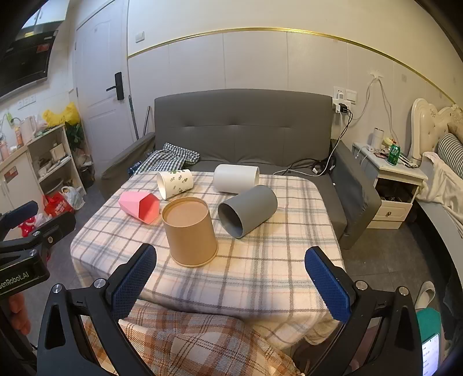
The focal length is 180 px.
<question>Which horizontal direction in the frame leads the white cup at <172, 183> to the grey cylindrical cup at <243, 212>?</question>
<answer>right</answer>
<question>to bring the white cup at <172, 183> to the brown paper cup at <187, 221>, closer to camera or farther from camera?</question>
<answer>closer</answer>
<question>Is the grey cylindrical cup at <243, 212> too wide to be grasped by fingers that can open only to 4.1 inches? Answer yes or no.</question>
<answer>no</answer>
